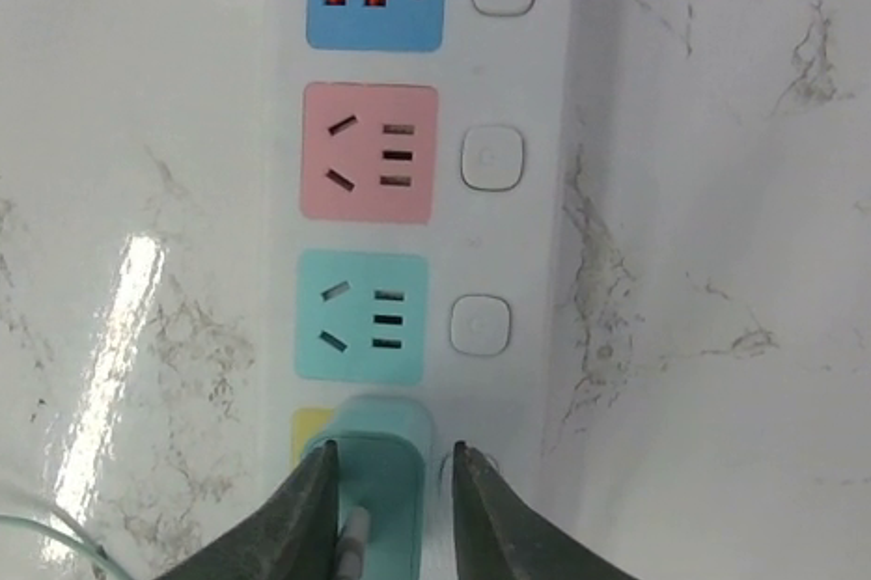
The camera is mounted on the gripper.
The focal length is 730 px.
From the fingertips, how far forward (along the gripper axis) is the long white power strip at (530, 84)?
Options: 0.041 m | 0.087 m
0.087 m
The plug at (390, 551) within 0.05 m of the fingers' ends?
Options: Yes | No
Yes
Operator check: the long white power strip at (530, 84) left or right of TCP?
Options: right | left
right
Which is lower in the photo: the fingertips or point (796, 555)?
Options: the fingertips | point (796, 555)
point (796, 555)
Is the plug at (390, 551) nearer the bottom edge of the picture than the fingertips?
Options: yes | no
yes
